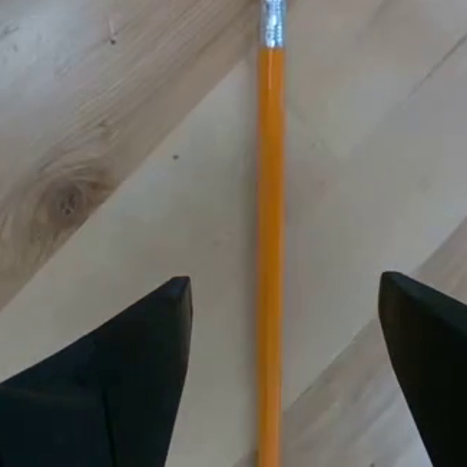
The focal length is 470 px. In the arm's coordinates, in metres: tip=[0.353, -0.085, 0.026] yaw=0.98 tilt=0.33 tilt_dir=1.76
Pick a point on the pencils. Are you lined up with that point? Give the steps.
Pencils: pixel (270, 209)
Spot straight below the gripper: (250, 265)
Gap right in the picture: about 0.005 m
Gap up in the picture: about 0.017 m
Picture right, in the arm's axes = (cos(yaw), sin(yaw)) = (cos(0.98), sin(0.98)) = (0.557, 0.830)
Picture up, in the arm's axes = (-sin(yaw), cos(yaw)) = (-0.830, 0.557)
Move = gap right * picture right + gap up * picture up = 0.005 * (0.557, 0.830) + 0.017 * (-0.830, 0.557) = (-0.011, 0.014) m
Target = tip + move = (0.353, -0.085) + (-0.011, 0.014) = (0.342, -0.071) m
Distance to move = sqrt((-0.011)^2 + 0.014^2) = 0.018 m
Lined up (within 0.02 m)? 0.018 < 0.02, so yes
